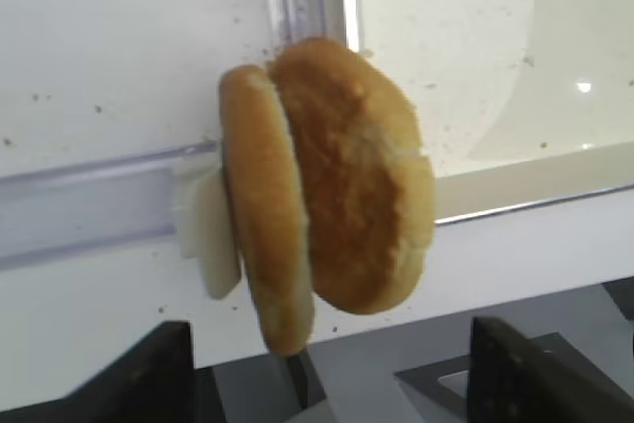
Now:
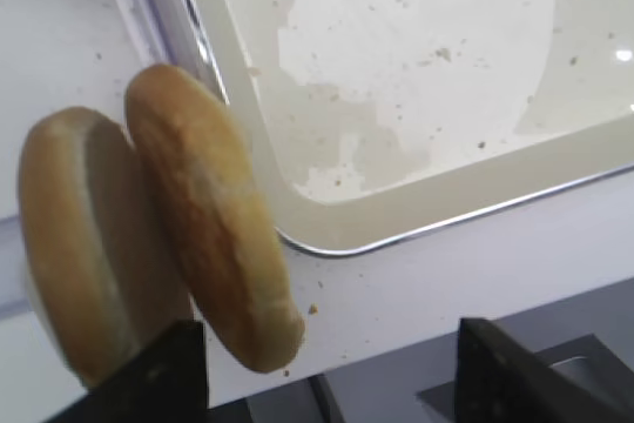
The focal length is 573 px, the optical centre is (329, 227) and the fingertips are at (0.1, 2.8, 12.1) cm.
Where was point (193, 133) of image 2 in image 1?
[373, 101]
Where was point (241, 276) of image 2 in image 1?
[393, 224]
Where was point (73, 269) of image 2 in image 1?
[283, 200]
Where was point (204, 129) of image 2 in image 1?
[384, 99]
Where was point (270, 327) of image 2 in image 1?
[404, 269]
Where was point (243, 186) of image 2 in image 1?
[415, 149]
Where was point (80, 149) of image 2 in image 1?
[278, 103]
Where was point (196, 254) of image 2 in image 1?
[322, 207]
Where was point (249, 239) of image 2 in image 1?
[413, 193]
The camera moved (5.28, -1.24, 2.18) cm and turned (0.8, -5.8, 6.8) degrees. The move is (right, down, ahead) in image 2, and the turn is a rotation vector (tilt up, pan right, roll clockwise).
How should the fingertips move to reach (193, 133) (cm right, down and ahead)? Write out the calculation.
Match in image 1: (373, 101)
Lens distortion: small
Corrected for the turn = (373, 101) rotated by (-0.8, 5.8, -6.8) degrees = (417, 100)
Parallax in x = 417 - 193 = 224 px
Pixels from centre = 417 - 329 = 88 px
Depth = (focal length * move right - pixels from centre * move ahead) / parallax = (573 * 5.28 - 88 * 2.18) / 224 = (3025.44 - 191.84) / 224 = 2833.6 / 224 = 12.7 cm
Right of the camera = (x - centre x) * depth / focal length = (193 - 329) * 12.7 / 573 = -3.0 cm
Down from the camera = (y - centre y) * depth / focal length = (133 - 227) * 12.7 / 573 = -2.1 cm
From the fingertips = (right, down, depth) - fingertips = (-3.0, -2.1, 12.7) - (0.1, 2.8, 12.1) = (-3.1, -4.9, 0.6) cm
Between the fingers? no
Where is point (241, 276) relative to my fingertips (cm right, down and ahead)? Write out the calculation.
Match in image 1: (393, 224)
Lens distortion: small
Corrected for the turn = (393, 224) rotated by (-0.8, 5.8, -6.8) degrees = (452, 221)
Parallax in x = 452 - 241 = 211 px
Pixels from centre = 452 - 329 = 123 px
Depth = (focal length * move right - pixels from centre * move ahead) / parallax = (573 * 5.28 - 123 * 2.18) / 211 = (3025.44 - 268.14) / 211 = 2757.3 / 211 = 13.1 cm
Right of the camera = (x - centre x) * depth / focal length = (241 - 329) * 13.1 / 573 = -2.0 cm
Down from the camera = (y - centre y) * depth / focal length = (276 - 227) * 13.1 / 573 = 1.1 cm
From the fingertips = (right, down, depth) - fingertips = (-2.0, 1.1, 13.1) - (0.1, 2.8, 12.1) = (-2.1, -1.7, 1.0) cm
Between the fingers? no
